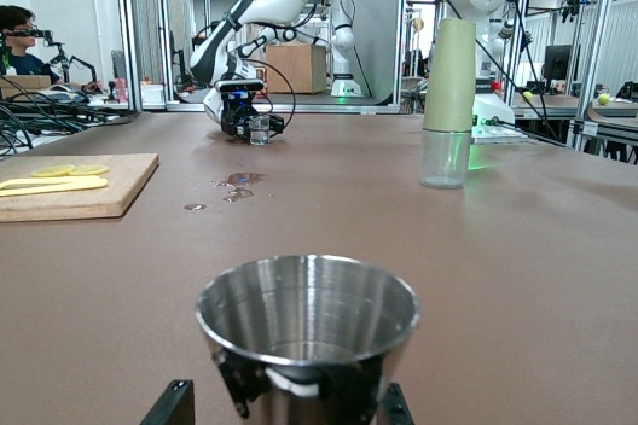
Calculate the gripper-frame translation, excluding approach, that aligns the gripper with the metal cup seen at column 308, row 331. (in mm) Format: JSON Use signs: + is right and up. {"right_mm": 9, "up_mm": 40}
